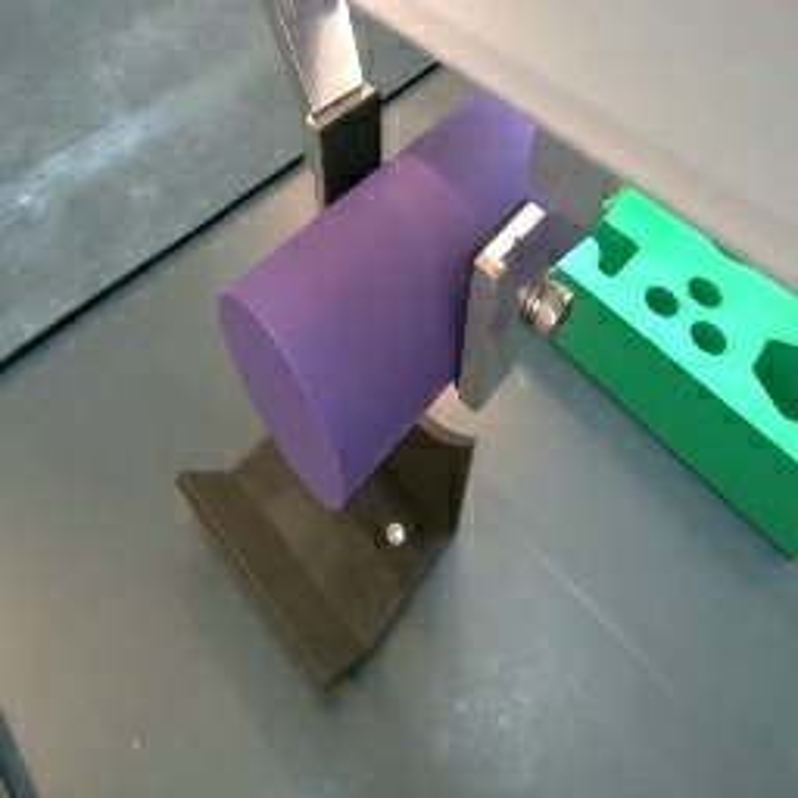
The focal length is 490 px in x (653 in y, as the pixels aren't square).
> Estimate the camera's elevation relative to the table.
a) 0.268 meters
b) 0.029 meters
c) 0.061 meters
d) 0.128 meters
a) 0.268 meters
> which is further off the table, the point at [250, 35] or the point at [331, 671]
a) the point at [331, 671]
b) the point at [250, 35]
b) the point at [250, 35]
